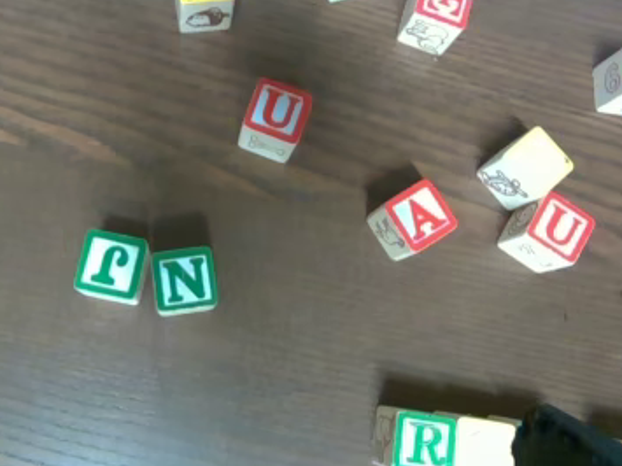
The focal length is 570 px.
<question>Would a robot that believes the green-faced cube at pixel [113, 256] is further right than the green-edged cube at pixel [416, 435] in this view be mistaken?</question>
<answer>yes</answer>
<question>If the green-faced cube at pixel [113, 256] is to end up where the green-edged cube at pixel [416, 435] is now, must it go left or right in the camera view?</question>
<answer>right</answer>
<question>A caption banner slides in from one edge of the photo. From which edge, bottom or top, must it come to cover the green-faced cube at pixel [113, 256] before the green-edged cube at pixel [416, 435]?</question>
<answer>top</answer>
